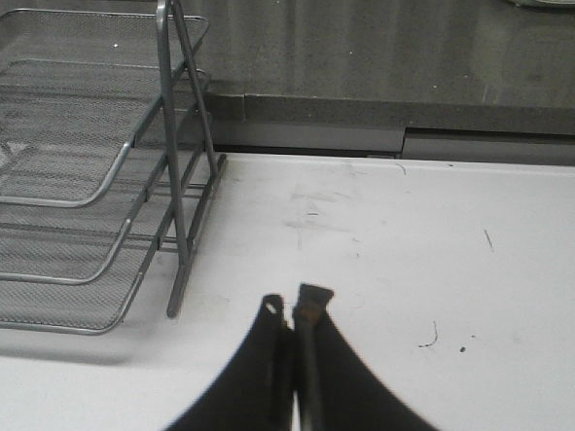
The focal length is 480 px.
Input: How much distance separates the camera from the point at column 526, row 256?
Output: Somewhere near 54 cm.
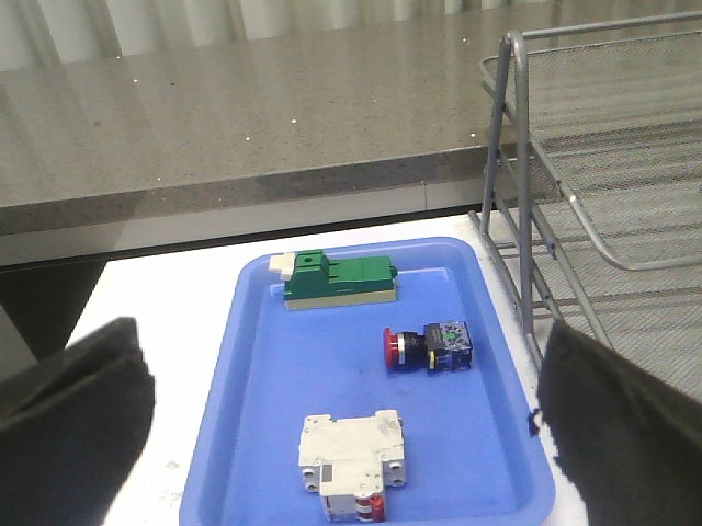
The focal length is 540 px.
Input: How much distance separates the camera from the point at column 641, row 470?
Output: Somewhere near 7 cm.
